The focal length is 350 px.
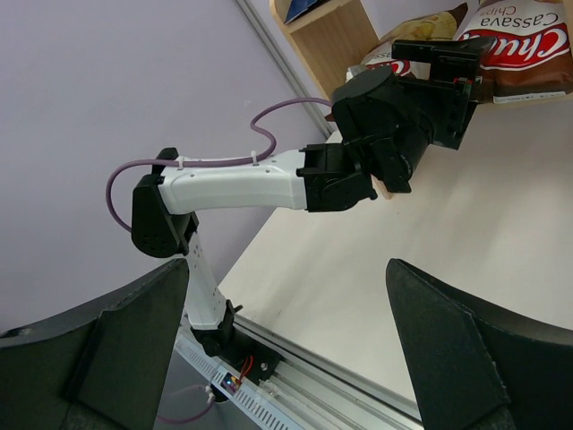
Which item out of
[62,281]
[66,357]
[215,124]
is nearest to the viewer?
[66,357]

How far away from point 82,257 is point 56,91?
371mm

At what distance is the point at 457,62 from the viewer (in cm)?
38.2

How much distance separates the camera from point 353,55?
687 mm

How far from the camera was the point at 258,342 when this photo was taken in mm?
719

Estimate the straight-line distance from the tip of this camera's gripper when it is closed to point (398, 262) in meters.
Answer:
0.05

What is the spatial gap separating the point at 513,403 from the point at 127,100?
949mm

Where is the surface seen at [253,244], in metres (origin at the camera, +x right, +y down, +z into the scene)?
(-0.106, 0.074, 1.027)

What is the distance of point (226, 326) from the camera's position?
647mm

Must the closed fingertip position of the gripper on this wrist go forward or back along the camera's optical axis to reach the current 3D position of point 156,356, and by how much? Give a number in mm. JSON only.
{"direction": "back", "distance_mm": 36}

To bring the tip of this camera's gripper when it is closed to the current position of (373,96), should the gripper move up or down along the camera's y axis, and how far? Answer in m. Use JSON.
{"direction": "up", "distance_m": 0.135}

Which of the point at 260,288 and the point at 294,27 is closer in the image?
the point at 294,27

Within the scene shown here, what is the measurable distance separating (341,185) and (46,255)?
2.334ft

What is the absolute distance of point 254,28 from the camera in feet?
3.44

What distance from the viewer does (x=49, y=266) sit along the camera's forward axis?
2.518 feet

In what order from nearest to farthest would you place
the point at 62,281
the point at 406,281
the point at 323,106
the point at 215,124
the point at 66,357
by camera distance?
1. the point at 66,357
2. the point at 406,281
3. the point at 62,281
4. the point at 215,124
5. the point at 323,106

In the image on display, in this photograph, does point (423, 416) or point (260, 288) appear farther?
point (260, 288)

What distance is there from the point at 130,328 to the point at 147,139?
2.880ft

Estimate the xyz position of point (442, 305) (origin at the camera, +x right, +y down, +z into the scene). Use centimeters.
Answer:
(4.1, 2.3, 9.4)

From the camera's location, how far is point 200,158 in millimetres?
974

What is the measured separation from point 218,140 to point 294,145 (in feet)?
0.92

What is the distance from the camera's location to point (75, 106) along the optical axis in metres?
0.78

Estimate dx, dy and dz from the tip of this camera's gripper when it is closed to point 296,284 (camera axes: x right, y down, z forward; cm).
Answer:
(1.7, 12.8, 64.4)

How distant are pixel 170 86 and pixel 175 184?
59.8 cm

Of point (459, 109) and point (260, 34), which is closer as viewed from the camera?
point (459, 109)

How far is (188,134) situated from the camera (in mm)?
947

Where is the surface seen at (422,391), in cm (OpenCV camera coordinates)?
(4.2, 5.4, 11.0)
